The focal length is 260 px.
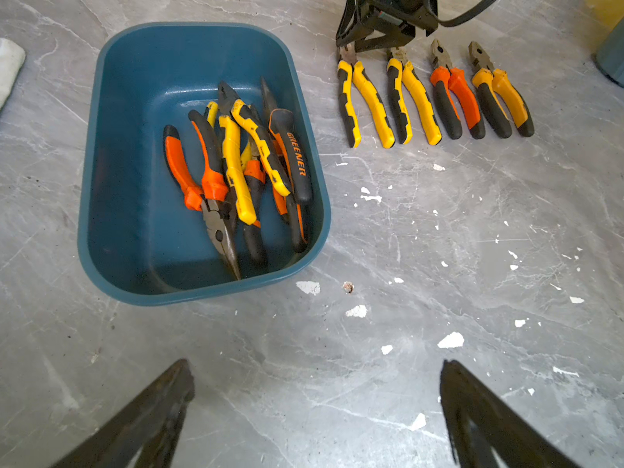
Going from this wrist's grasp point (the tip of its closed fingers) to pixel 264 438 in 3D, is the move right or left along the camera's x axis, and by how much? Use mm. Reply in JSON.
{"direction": "left", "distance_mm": 35}

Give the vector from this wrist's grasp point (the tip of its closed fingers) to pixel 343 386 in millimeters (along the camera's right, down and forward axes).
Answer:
(25, 68, 119)

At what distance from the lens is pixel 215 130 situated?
26.4 centimetres

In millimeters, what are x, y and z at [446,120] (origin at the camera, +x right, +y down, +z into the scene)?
(172, -136, 329)

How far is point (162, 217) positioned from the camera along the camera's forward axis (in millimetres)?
237

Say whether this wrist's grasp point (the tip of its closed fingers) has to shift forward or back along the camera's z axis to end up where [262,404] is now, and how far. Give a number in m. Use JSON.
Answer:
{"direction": "forward", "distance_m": 0.107}

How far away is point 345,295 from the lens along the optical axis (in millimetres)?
242

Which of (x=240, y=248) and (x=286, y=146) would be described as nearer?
(x=286, y=146)

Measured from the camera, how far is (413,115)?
33.4 centimetres

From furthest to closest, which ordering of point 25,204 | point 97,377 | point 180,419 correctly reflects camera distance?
point 25,204
point 97,377
point 180,419

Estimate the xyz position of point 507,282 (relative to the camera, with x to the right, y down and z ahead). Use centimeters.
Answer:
(20.1, 4.7, 26.9)

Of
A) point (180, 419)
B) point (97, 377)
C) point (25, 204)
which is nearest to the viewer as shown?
point (180, 419)

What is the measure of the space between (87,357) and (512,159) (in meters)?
0.48

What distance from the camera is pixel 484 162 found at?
0.32 meters

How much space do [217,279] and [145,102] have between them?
0.635 feet

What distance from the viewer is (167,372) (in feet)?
0.29

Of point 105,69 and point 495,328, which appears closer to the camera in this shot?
point 105,69

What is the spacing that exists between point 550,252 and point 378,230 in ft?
0.65

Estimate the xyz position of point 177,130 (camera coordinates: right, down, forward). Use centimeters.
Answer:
(-14.0, -10.1, 27.0)

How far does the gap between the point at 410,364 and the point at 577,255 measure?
0.784 ft

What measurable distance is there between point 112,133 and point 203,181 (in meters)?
0.08

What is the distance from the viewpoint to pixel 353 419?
0.21 m

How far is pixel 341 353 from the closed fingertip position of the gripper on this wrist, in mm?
137

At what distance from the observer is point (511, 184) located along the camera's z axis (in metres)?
0.32

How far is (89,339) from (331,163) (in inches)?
10.16

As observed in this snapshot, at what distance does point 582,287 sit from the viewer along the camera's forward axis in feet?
0.92
